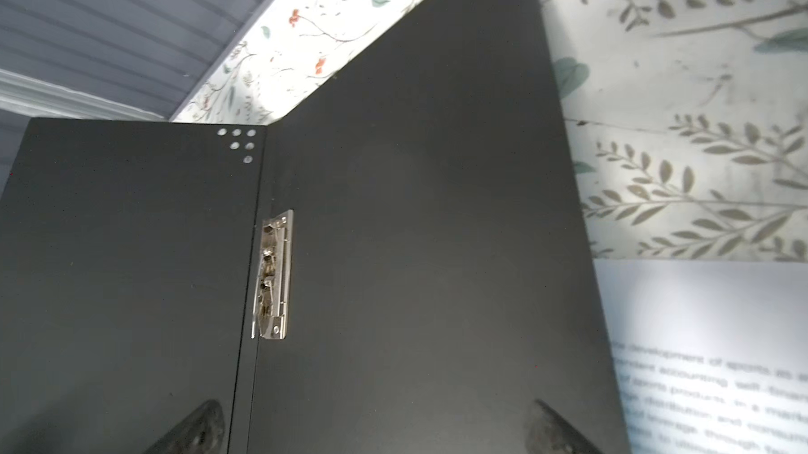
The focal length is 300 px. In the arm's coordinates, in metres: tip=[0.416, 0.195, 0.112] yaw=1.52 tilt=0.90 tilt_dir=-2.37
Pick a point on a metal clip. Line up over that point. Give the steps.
Metal clip: at (273, 282)
Going straight down, the gripper lands at: (467, 368)
Error right in the picture ~ -0.167 m
Error up in the picture ~ 0.038 m
Picture right, in the arm's axes = (cos(yaw), sin(yaw)) = (cos(1.52), sin(1.52)) = (0.051, 0.999)
Picture up, in the arm's axes = (-sin(yaw), cos(yaw)) = (-0.999, 0.051)
Move = error right * picture right + error up * picture up = -0.167 * (0.051, 0.999) + 0.038 * (-0.999, 0.051) = (-0.046, -0.165) m
New position = tip + move = (0.416, 0.195) + (-0.046, -0.165) = (0.370, 0.030) m
Length of the move = sqrt((-0.046)**2 + (-0.165)**2) = 0.171 m
Lined up to begin with (within 0.02 m)? 0.171 >= 0.02, so no
